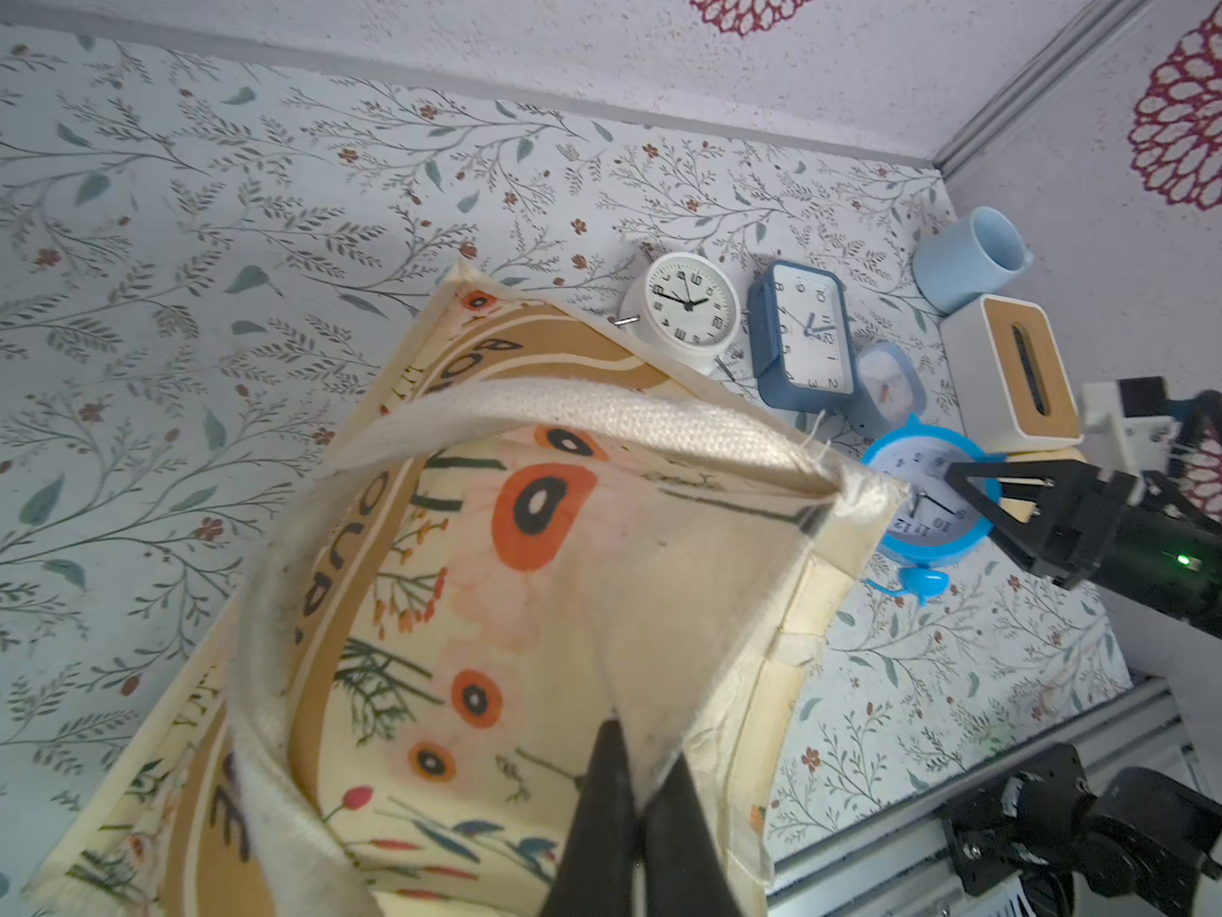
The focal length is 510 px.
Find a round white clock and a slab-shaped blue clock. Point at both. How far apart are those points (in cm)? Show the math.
Round white clock: at (682, 303), depth: about 46.7 cm
Slab-shaped blue clock: at (794, 300), depth: about 53.7 cm
Difference across the image: about 12.5 cm
Depth difference = 53.7 - 46.7 = 7.0 cm
Straight-line distance = sqrt(difference across the image^2 + depth difference^2) = sqrt(12.5^2 + 7.0^2) = 14.3 cm
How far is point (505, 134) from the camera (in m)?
0.502
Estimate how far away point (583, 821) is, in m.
0.069
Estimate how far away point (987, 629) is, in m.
0.549
